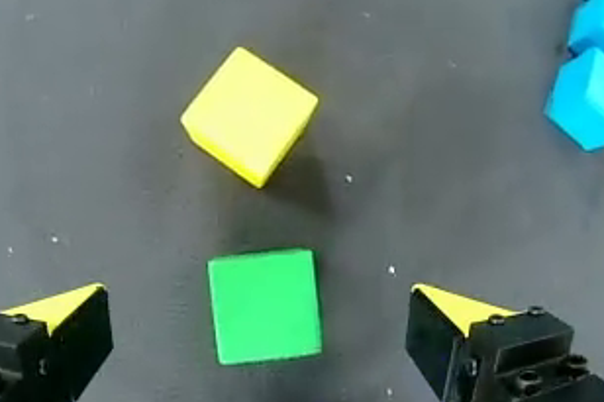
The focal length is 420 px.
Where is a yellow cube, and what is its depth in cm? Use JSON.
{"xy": [250, 112], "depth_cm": 12.0}
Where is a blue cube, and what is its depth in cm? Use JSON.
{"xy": [589, 106], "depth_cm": 13.2}
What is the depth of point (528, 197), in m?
0.148
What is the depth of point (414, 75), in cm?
15.7
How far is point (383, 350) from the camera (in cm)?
13.5
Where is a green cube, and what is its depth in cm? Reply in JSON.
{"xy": [267, 318], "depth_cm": 10.8}
